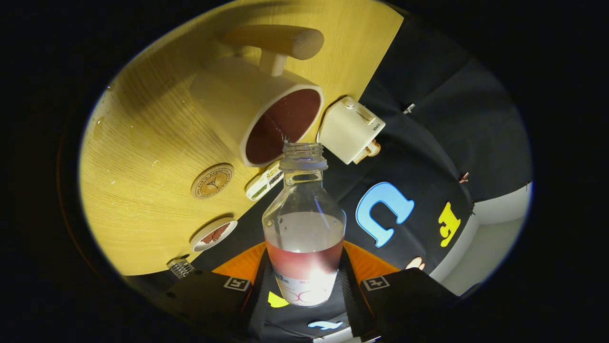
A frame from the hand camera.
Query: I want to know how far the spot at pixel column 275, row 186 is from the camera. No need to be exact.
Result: 64 cm
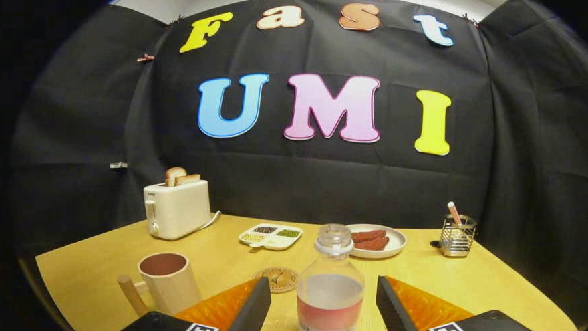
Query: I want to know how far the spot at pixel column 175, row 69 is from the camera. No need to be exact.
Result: 91 cm
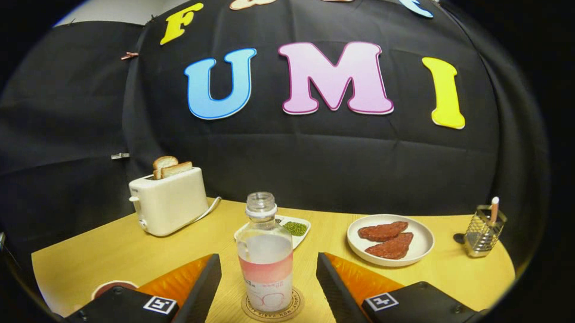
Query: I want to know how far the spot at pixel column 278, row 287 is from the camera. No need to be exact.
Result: 16 cm
